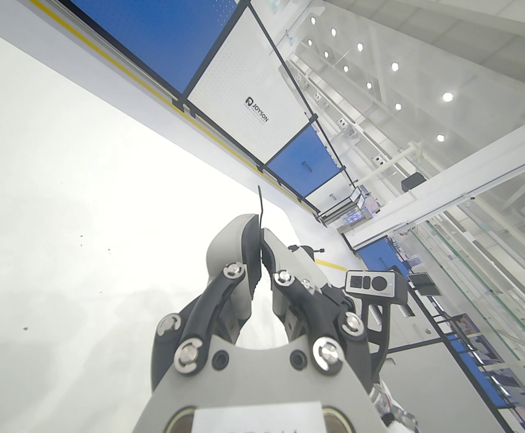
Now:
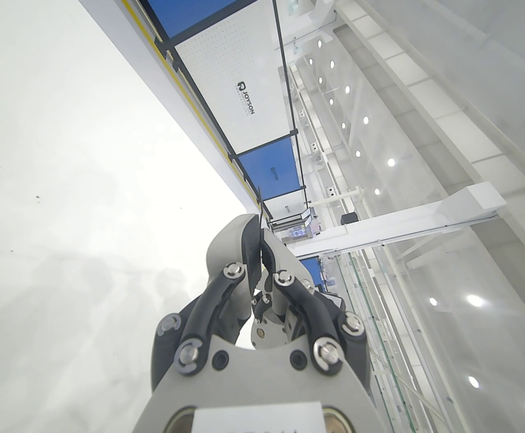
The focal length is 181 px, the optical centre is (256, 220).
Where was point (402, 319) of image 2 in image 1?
out of view
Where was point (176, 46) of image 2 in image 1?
[188, 97]
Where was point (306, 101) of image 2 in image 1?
[318, 82]
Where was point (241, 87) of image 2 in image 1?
[249, 103]
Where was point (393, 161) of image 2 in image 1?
[451, 94]
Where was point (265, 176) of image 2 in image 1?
[298, 172]
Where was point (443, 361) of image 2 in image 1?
out of view
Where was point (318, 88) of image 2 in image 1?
[327, 63]
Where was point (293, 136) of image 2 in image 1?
[313, 122]
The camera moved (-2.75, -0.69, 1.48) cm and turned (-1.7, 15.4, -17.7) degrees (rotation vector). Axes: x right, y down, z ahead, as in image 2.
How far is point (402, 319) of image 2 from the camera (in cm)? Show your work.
In image 1: out of view, so can't triangulate
Estimated depth ≈ 382.3 cm
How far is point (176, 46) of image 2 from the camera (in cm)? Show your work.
In image 1: (188, 97)
Lens distortion: small
Corrected for the turn = (188, 97) rotated by (1.7, -15.4, 17.7) degrees = (174, 48)
Parallax in x = 174 - 176 = -2 px, too small to triangulate
Estimated depth ≈ 141.0 cm
